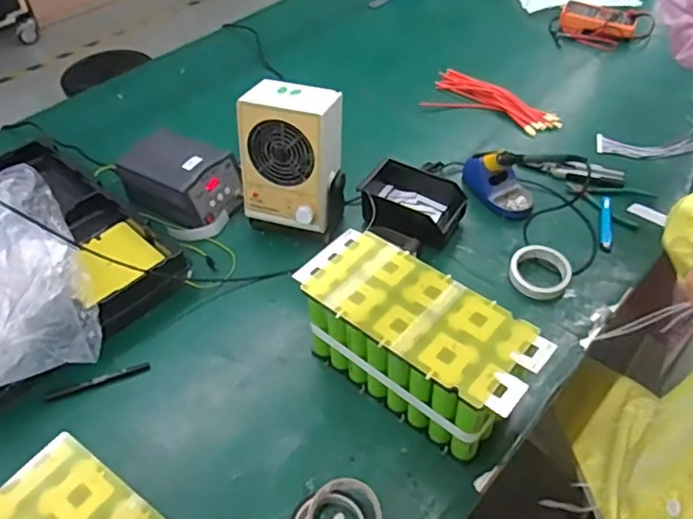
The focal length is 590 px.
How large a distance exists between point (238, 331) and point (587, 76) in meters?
1.04

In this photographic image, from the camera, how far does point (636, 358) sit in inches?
52.09

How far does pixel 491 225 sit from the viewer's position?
1.04 meters

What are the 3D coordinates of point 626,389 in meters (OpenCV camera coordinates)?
(0.474, 0.220, 1.002)

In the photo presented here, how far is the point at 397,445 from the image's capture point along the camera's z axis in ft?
2.52

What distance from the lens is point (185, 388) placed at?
85.1cm

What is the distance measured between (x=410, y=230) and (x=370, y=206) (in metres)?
0.08

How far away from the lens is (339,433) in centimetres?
78.2

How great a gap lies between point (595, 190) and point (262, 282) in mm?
631

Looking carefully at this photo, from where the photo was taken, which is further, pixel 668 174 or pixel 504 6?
pixel 504 6

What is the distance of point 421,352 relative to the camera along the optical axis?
69.3 cm

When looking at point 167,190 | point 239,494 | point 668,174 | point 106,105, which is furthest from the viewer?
point 106,105

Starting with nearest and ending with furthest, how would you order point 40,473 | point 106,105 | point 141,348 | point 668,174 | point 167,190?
point 40,473, point 141,348, point 167,190, point 668,174, point 106,105

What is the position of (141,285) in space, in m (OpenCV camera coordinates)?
(-0.306, 0.038, 0.888)

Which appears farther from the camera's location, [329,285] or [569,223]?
[569,223]

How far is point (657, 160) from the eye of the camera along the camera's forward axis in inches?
44.90

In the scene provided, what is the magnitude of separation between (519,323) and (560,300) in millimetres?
243

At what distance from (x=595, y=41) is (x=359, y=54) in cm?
60.0

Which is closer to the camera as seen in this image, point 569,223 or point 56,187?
point 569,223

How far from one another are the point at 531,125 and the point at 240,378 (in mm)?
783

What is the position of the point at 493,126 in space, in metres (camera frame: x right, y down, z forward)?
(0.316, -0.288, 1.255)

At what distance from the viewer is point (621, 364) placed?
135.3cm

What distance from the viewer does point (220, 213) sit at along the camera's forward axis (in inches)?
40.93
